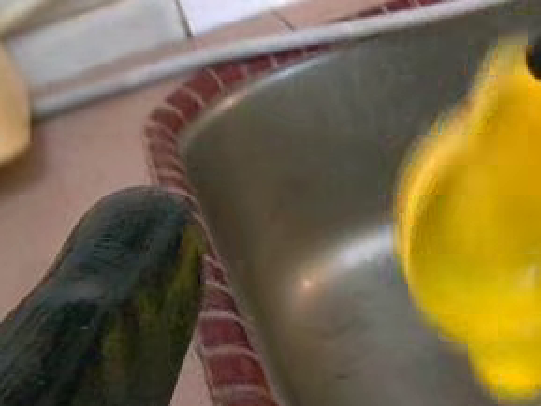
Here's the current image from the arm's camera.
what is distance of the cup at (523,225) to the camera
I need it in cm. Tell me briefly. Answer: The distance between the lens and the cup at (523,225) is 29.7 cm.
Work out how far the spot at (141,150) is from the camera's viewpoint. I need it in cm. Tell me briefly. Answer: Along the camera's viewing axis, the spot at (141,150) is 37.9 cm out.
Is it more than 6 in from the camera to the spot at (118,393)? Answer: no
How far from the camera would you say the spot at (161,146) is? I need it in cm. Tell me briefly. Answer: Looking through the camera, the spot at (161,146) is about 38.0 cm away.
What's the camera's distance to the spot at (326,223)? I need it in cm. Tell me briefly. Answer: The spot at (326,223) lies at roughly 47.1 cm from the camera.
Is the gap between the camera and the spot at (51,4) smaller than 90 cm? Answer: yes
